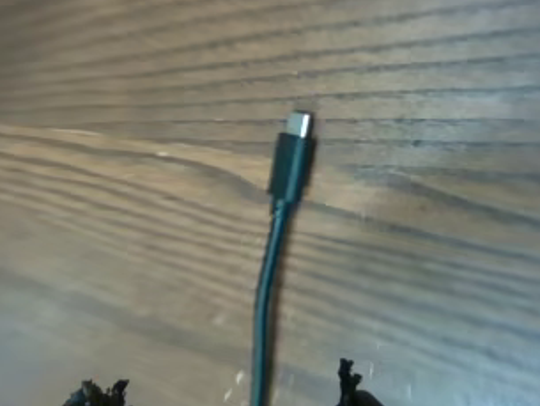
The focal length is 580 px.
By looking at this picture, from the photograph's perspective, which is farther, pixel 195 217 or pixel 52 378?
pixel 52 378

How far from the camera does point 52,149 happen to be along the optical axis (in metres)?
0.244

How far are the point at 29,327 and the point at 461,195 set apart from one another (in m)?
0.220

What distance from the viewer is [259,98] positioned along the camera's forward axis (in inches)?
7.39

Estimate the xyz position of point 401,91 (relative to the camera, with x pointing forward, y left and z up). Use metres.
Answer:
(0.165, -0.037, 0.031)

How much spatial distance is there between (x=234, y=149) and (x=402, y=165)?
2.28 inches

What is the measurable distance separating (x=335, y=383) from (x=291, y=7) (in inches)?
4.86

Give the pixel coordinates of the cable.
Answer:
(262, 318)

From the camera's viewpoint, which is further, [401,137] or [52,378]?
[52,378]

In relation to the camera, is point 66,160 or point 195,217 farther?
point 66,160

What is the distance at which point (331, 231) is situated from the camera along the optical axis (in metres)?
0.185

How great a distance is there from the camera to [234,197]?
0.201m

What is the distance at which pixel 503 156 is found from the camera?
155mm

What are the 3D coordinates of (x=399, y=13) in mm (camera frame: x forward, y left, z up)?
(161, -35, 52)

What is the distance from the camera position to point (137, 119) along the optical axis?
21.5cm

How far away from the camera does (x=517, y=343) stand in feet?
0.537

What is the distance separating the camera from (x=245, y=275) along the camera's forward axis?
206mm

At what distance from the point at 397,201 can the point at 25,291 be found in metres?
0.194
